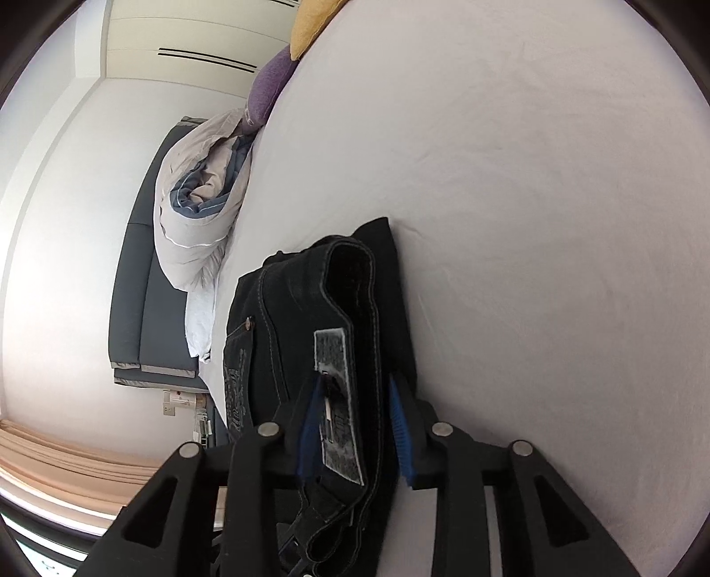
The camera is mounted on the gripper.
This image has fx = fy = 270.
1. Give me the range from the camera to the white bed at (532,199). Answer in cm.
8.4 centimetres
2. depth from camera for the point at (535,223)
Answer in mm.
84 millimetres
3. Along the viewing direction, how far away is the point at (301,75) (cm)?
52.3 centimetres
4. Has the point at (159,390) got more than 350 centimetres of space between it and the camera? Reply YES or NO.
NO
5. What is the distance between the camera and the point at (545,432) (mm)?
71 millimetres
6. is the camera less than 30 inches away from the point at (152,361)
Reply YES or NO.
NO
